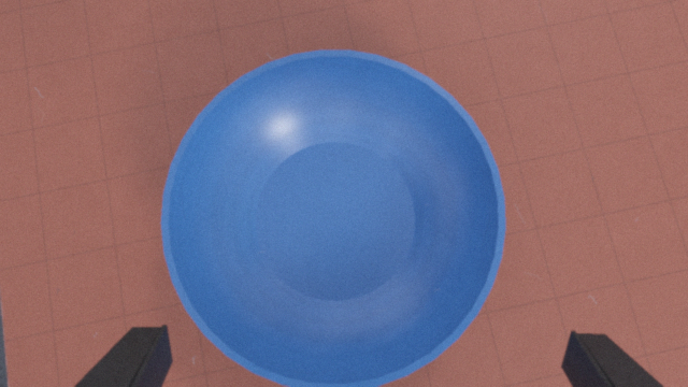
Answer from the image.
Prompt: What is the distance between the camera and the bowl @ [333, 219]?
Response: 22.5 cm

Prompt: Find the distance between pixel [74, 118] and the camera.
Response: 23.9 cm

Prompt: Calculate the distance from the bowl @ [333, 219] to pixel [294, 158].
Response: 3.6 cm

